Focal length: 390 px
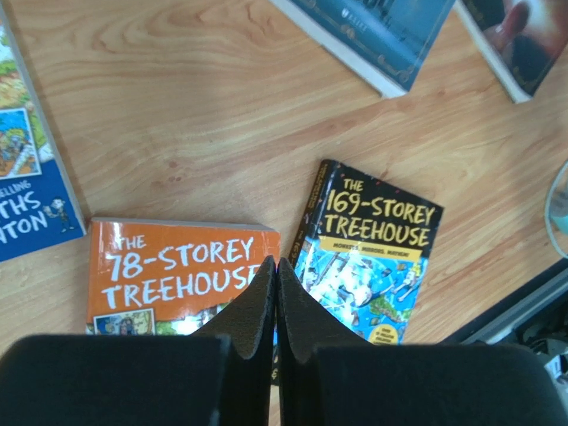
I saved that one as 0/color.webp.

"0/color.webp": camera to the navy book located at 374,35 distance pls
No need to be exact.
32 centimetres
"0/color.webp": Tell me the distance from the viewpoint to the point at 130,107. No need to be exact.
27 centimetres
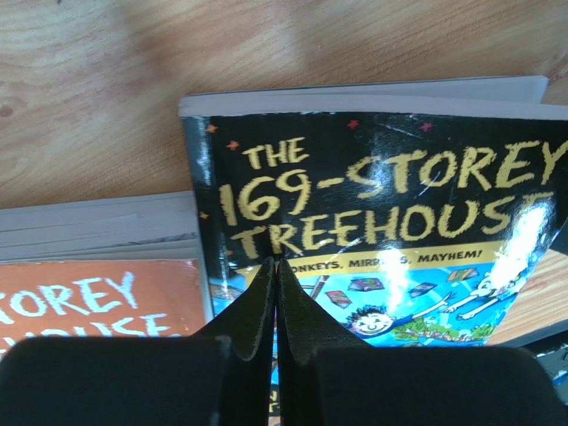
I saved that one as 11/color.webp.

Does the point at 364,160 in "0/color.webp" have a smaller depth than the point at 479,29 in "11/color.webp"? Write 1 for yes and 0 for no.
0
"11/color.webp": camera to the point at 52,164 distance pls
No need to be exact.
13 centimetres
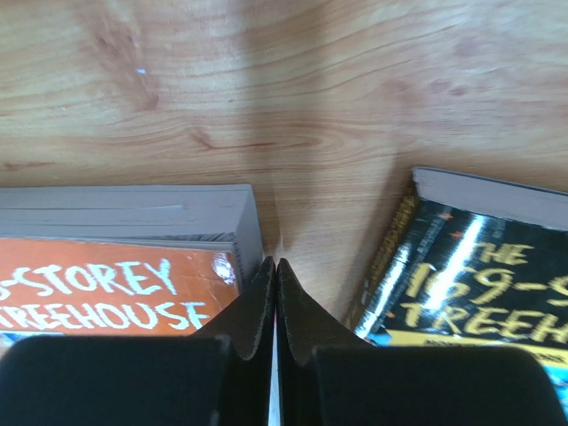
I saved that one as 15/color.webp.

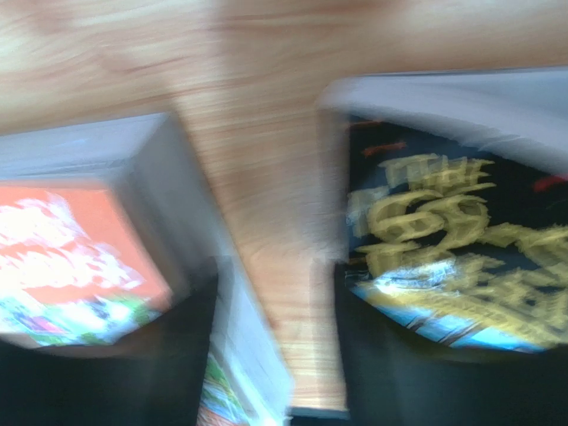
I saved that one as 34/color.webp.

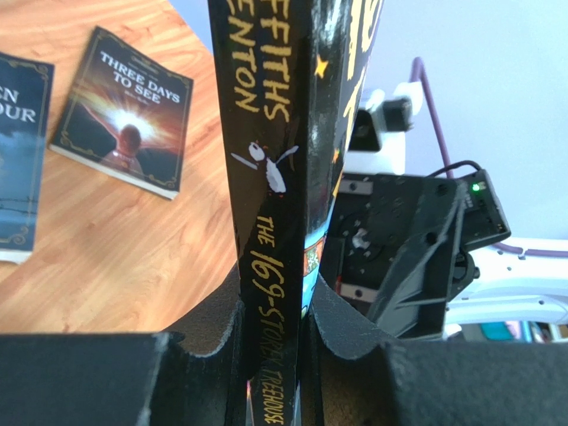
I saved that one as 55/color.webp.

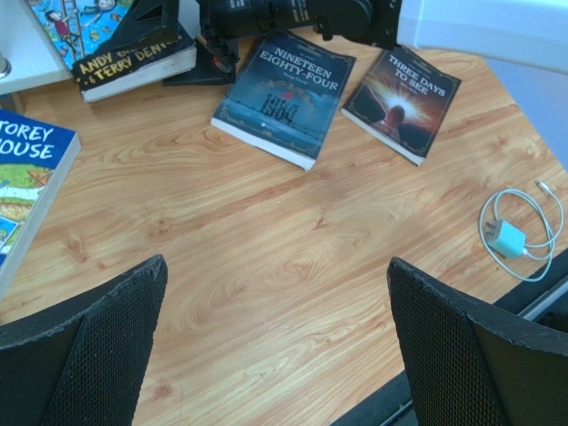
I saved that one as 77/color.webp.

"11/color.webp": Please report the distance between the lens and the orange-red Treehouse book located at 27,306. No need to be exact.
13 centimetres
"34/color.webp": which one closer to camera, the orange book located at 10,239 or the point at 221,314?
the orange book located at 10,239
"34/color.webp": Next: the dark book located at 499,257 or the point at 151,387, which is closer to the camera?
the point at 151,387
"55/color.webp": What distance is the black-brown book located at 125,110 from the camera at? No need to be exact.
47 centimetres
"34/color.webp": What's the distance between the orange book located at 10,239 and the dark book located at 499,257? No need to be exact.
15 centimetres
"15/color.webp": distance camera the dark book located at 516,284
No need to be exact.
13 centimetres
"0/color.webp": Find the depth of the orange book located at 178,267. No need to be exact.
27 centimetres
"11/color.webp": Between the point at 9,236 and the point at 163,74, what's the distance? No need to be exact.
7 centimetres
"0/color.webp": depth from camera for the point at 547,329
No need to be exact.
51 centimetres
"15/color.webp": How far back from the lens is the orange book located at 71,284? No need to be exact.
13 centimetres
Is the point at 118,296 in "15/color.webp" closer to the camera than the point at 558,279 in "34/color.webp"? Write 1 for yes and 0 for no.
0
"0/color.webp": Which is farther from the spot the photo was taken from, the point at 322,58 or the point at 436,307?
the point at 436,307
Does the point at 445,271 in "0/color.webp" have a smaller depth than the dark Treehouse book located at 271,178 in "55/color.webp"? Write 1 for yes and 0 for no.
0
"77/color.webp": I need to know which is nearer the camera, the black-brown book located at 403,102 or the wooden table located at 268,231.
the wooden table
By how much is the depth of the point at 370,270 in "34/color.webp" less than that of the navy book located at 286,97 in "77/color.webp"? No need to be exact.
41 centimetres
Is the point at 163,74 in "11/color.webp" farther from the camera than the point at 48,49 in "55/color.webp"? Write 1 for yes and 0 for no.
0
